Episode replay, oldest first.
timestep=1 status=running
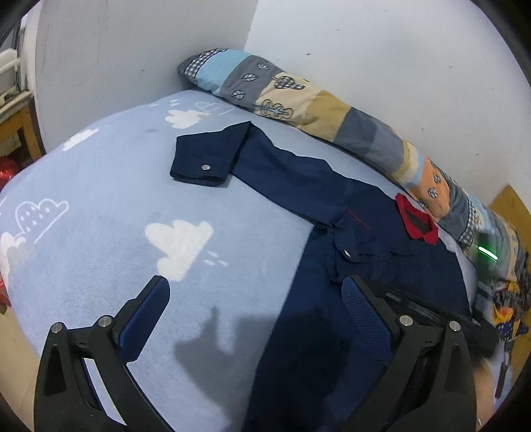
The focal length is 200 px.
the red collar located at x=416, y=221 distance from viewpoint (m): 0.406
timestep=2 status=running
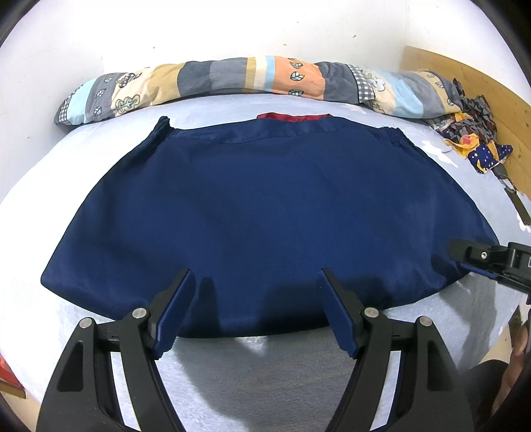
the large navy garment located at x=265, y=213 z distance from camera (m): 0.153
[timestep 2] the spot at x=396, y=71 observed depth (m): 0.803
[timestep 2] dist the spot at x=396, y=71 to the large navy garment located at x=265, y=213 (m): 1.448
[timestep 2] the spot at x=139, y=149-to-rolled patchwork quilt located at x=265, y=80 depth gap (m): 0.289
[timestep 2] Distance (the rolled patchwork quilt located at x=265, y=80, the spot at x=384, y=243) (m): 0.565
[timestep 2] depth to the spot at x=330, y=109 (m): 0.471
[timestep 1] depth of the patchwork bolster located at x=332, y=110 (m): 0.499
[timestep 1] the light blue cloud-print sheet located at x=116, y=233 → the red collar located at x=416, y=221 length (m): 0.628
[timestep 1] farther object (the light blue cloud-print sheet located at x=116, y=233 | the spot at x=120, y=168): spot at x=120, y=168
